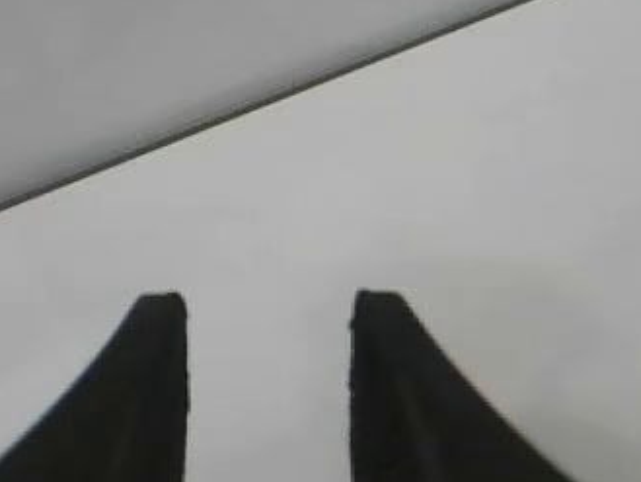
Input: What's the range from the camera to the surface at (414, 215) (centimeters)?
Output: roughly 36.5 centimetres
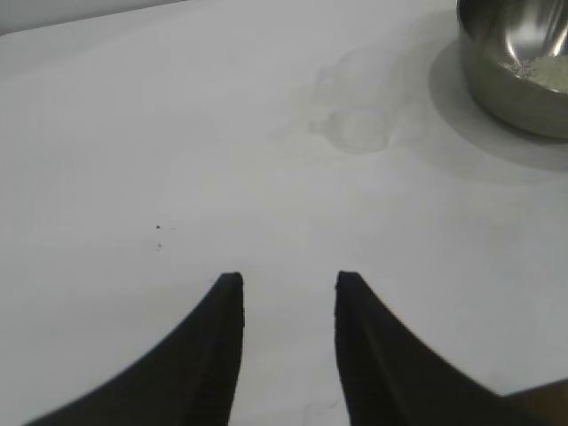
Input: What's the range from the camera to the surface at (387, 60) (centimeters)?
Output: roughly 42.5 centimetres
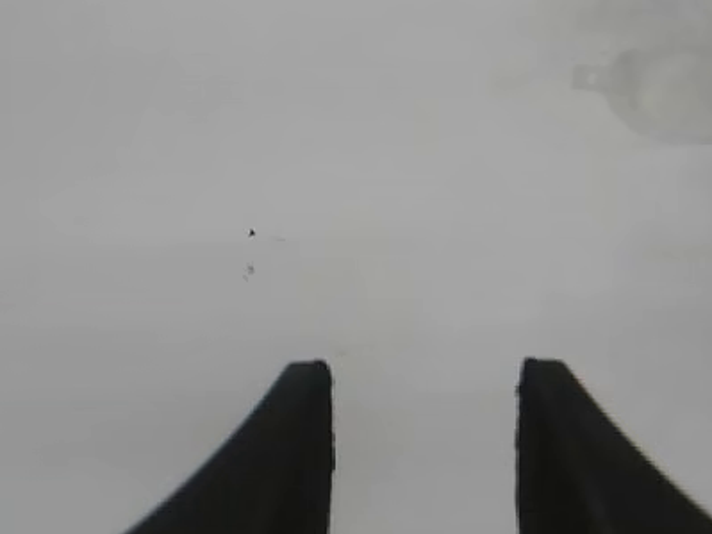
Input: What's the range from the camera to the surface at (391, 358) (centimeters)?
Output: roughly 31.1 centimetres
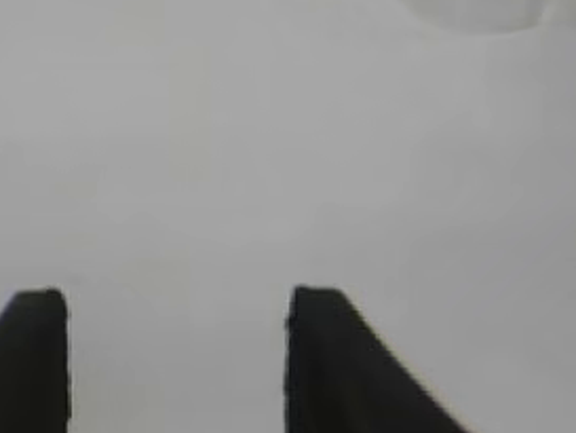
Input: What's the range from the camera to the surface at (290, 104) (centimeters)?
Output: roughly 34.4 centimetres
